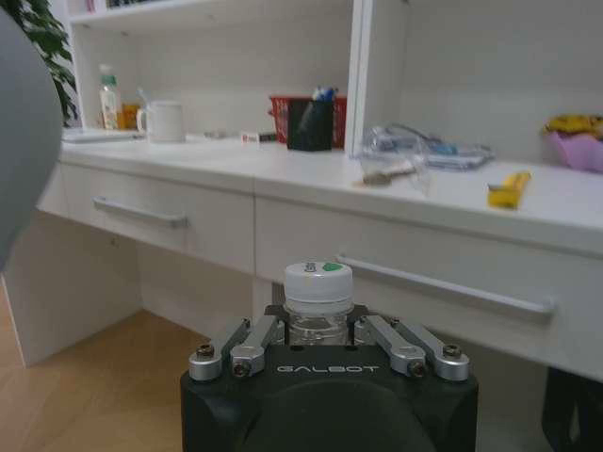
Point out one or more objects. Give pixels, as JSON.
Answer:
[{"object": "tabletop", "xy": [283, 169]}]

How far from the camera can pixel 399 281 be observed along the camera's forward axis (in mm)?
413

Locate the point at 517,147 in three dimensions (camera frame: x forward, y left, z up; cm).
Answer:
(80.1, -48.2, 17.8)

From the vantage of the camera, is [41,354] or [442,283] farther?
[41,354]

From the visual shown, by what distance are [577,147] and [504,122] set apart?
0.18m

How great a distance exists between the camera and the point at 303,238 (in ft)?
1.56

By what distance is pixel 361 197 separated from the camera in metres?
0.42

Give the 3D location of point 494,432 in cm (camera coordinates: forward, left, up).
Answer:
(92.3, -49.7, -51.6)

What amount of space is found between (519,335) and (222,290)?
41.50 inches

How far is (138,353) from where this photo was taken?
1.30 m

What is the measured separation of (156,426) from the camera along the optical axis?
3.355 ft

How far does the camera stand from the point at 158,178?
592mm

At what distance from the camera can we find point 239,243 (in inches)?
21.00

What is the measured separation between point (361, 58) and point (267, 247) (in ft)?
1.45

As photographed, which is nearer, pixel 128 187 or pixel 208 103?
pixel 128 187

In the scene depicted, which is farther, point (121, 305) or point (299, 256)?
point (121, 305)

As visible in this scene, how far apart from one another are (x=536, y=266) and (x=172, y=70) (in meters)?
1.31

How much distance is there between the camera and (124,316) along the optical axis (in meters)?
1.50
